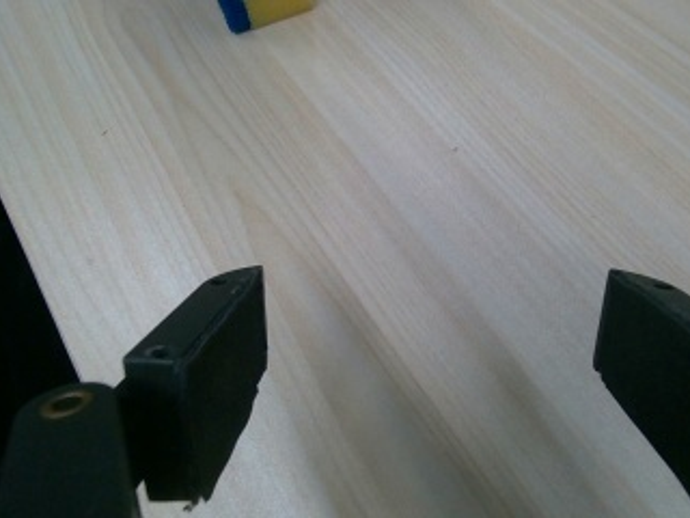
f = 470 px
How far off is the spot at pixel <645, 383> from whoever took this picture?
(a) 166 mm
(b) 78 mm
(b) 78 mm
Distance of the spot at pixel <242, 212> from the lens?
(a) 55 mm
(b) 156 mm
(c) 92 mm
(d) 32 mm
(b) 156 mm
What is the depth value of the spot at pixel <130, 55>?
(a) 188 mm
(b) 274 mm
(a) 188 mm
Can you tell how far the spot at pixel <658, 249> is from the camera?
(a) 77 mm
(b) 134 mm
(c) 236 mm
(b) 134 mm
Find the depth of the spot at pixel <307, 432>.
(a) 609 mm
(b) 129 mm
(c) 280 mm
(b) 129 mm
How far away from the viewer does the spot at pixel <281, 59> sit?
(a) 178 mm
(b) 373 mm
(a) 178 mm
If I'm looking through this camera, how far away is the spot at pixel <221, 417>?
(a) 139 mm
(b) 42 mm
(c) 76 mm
(c) 76 mm
